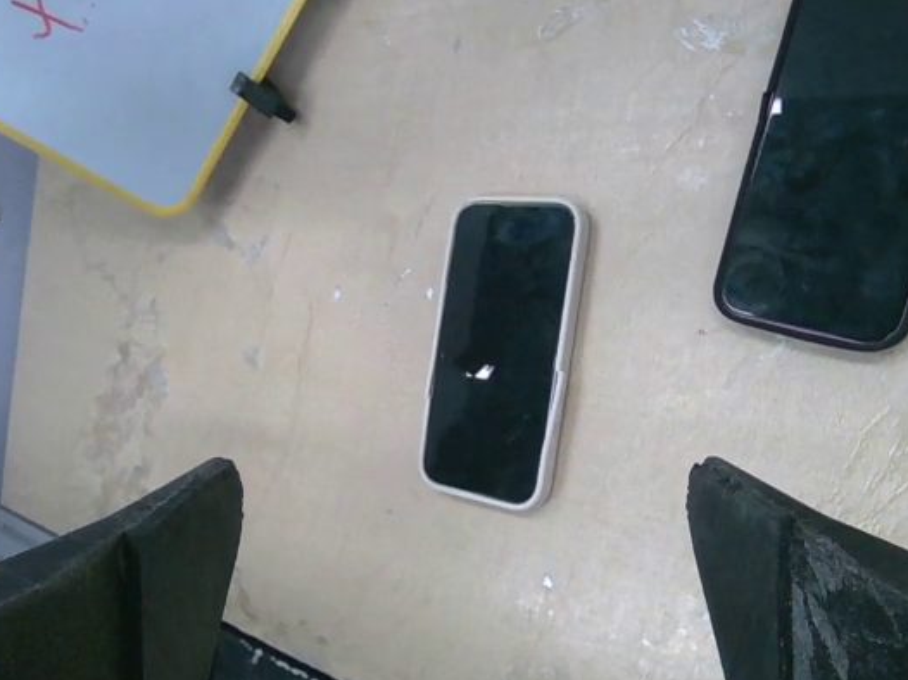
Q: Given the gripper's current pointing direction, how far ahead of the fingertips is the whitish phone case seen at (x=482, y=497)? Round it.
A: 11 centimeters
